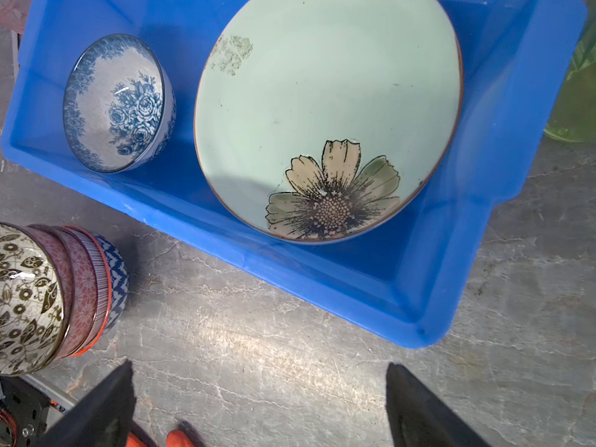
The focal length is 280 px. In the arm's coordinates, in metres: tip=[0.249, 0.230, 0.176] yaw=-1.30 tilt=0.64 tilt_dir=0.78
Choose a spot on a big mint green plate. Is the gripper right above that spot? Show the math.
Big mint green plate: at (329, 96)
Spot straight below the gripper: (321, 295)
Error right in the image ≈ 0.014 m
Error up in the image ≈ 0.151 m
Image right, in the arm's axes = (cos(yaw), sin(yaw)) = (cos(-1.30), sin(-1.30)) = (0.267, -0.964)
Image up, in the arm's axes = (-sin(yaw), cos(yaw)) = (0.964, 0.267)
Move = error right * image right + error up * image up = 0.014 * (0.267, -0.964) + 0.151 * (0.964, 0.267) = (0.149, 0.027) m
Goal = tip + move = (0.249, 0.230) + (0.149, 0.027) = (0.398, 0.257) m
Length of the move = sqrt(0.149^2 + 0.027^2) = 0.151 m
Lined up (within 0.02 m)? 0.151 >= 0.02, so no
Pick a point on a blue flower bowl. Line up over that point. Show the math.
Blue flower bowl: at (118, 92)
Spot straight below the gripper: (321, 295)
Error right in the image ≈ -0.200 m
Error up in the image ≈ 0.191 m
Image right, in the arm's axes = (cos(yaw), sin(yaw)) = (cos(-1.30), sin(-1.30)) = (0.267, -0.964)
Image up, in the arm's axes = (-sin(yaw), cos(yaw)) = (0.964, 0.267)
Move = error right * image right + error up * image up = -0.200 * (0.267, -0.964) + 0.191 * (0.964, 0.267) = (0.131, 0.244) m
Goal = tip + move = (0.249, 0.230) + (0.131, 0.244) = (0.380, 0.474) m
Length of the move = sqrt(0.131^2 + 0.244^2) = 0.277 m
Already lined up (within 0.02 m)? 0.277 >= 0.02, so no
